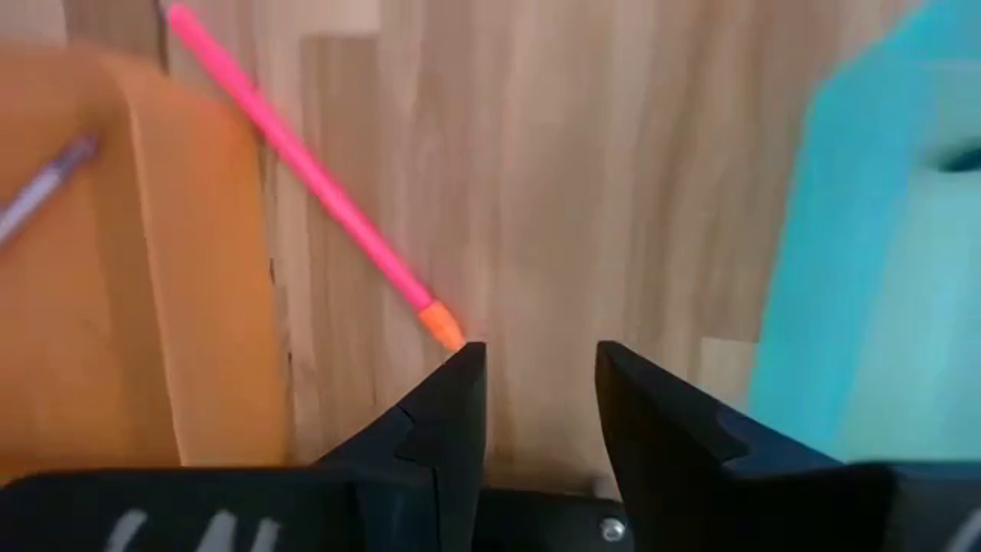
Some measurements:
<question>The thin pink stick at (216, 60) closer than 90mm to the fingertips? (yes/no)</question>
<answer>no</answer>
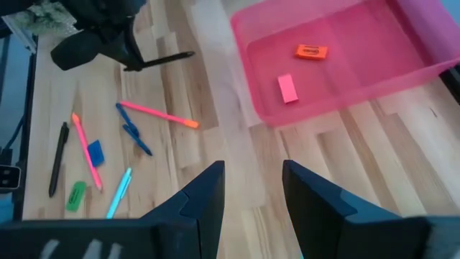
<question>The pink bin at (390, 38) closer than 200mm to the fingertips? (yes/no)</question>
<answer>no</answer>
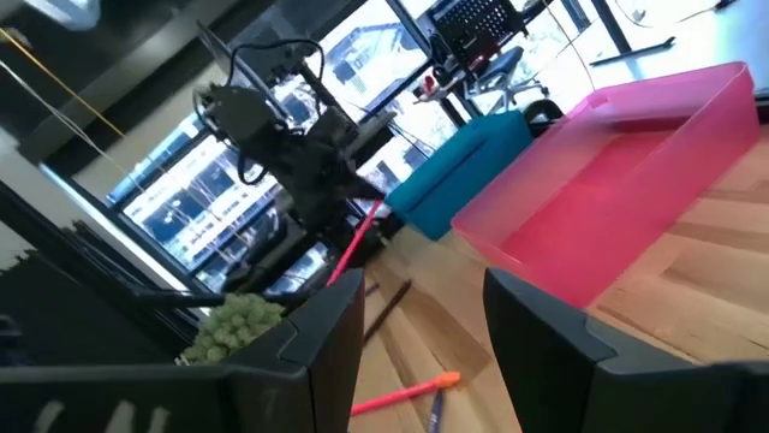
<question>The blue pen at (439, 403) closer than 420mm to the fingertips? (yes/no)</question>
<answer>yes</answer>
